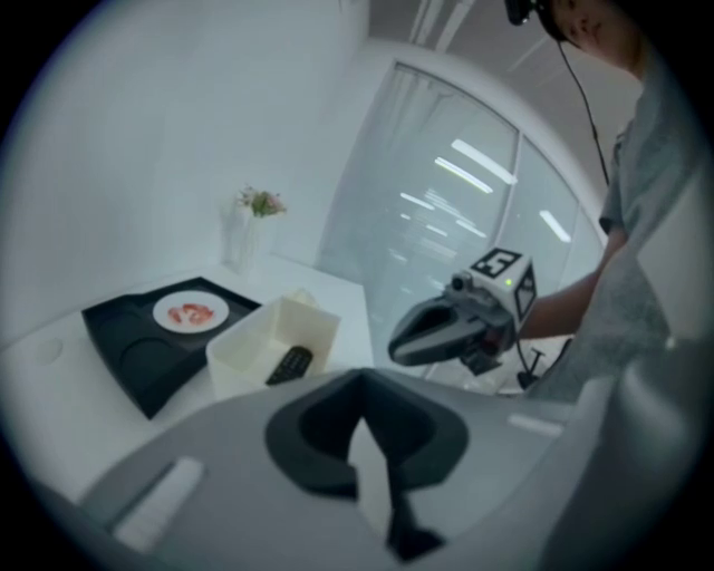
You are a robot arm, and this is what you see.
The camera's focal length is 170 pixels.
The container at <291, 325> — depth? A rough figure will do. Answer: 30 cm
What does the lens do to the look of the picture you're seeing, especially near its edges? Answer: Fisheye distortion with dark corners
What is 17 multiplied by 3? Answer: It's 51
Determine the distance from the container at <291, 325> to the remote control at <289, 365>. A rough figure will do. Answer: 8 cm
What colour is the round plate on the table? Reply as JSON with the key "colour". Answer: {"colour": "white"}
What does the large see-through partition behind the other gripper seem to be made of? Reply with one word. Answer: Glass
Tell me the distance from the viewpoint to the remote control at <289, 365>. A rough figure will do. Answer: 25 cm
